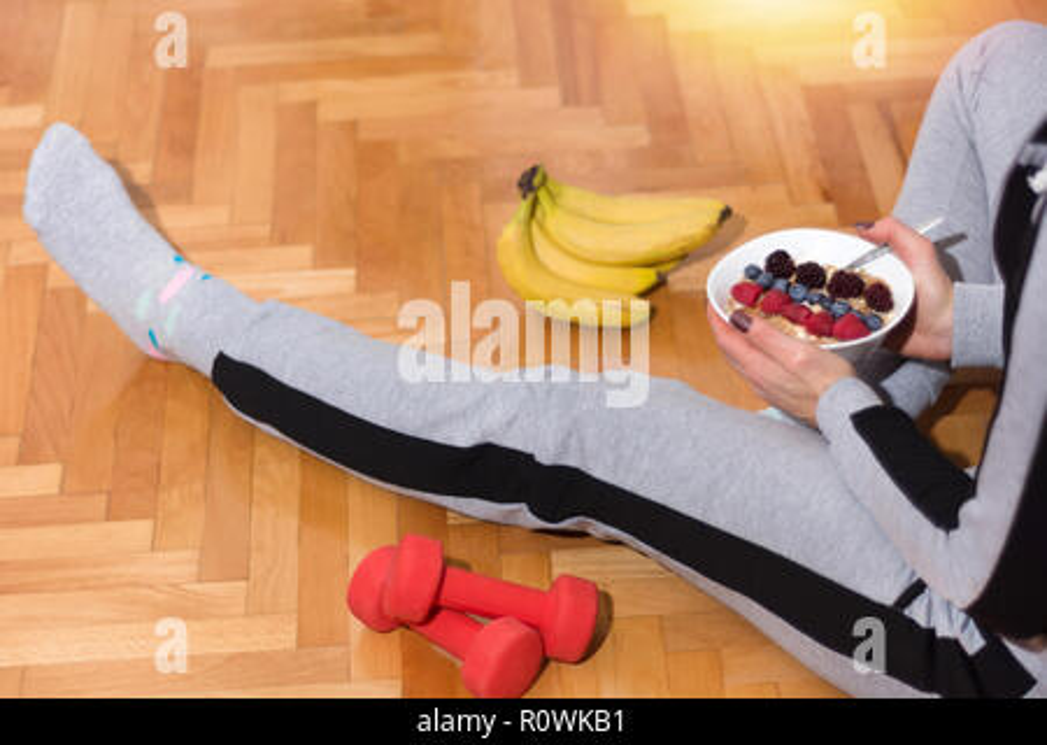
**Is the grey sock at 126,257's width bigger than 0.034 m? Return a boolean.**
true

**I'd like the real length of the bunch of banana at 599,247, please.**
~0.20 m

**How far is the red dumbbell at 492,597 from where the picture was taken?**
~1.42 m

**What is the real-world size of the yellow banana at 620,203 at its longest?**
~0.18 m

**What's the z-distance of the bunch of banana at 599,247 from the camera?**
~1.65 m

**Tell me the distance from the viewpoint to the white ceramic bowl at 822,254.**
~1.47 m

